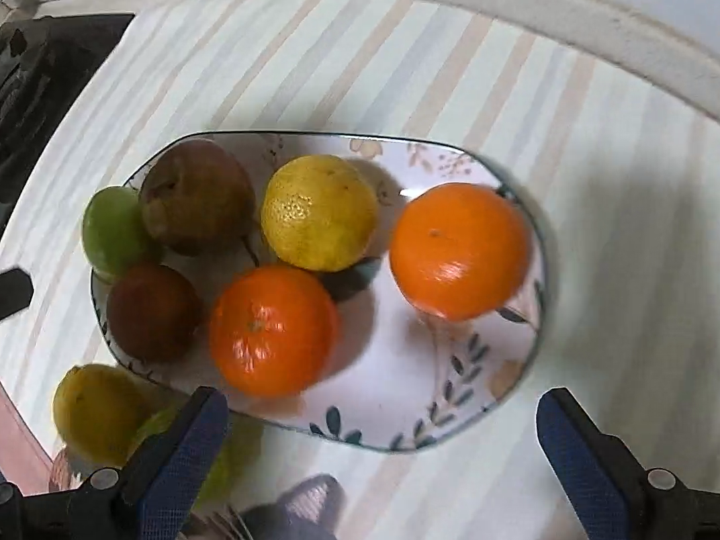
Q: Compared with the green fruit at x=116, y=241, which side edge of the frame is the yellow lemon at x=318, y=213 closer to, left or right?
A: right
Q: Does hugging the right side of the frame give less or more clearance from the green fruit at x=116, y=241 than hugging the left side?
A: more
